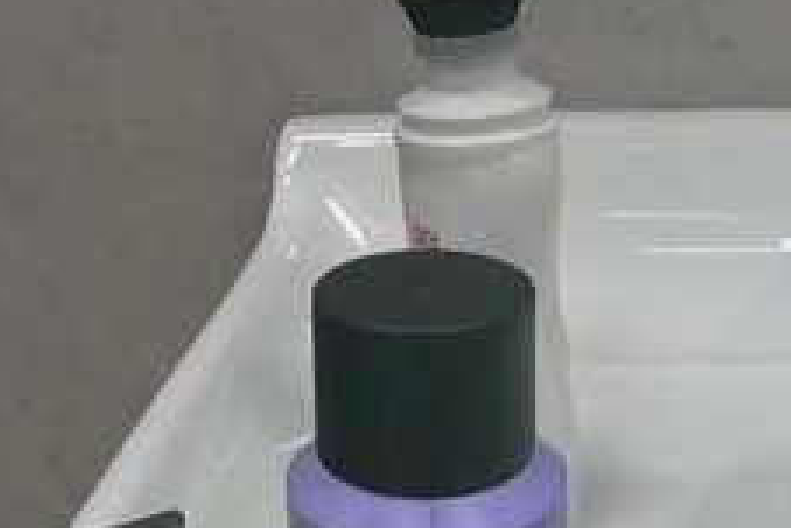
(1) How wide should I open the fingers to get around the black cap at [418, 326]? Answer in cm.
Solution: Maybe 3.1 centimeters.
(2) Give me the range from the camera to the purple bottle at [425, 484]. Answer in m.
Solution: Roughly 0.190 meters from the viewpoint.
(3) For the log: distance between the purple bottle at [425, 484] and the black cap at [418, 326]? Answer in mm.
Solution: Best guess: 22 millimeters.
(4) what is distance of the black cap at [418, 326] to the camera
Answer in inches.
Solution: About 7.4 inches from the camera.
